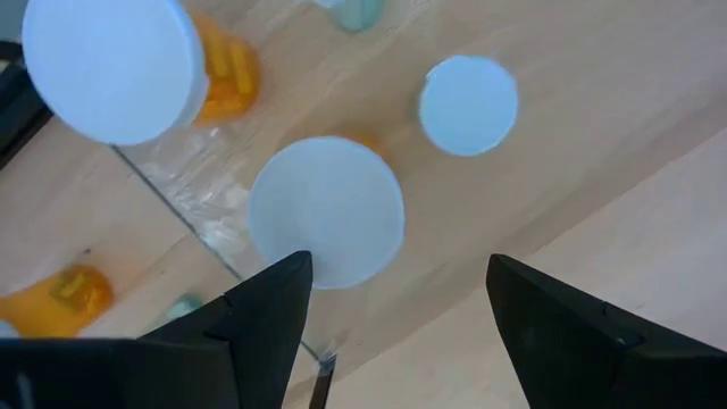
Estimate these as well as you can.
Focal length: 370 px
(1) Which side of the orange bottle at 53,307 do I nudge, right or left, so it ends up farther from the middle of the image?
a. right b. left
Solution: a
(2) Moving straight from the camera at a steady speed, which of the orange bottle at 53,307 or the round white cap at 115,55 would be reached later?
a. the orange bottle b. the round white cap
Solution: a
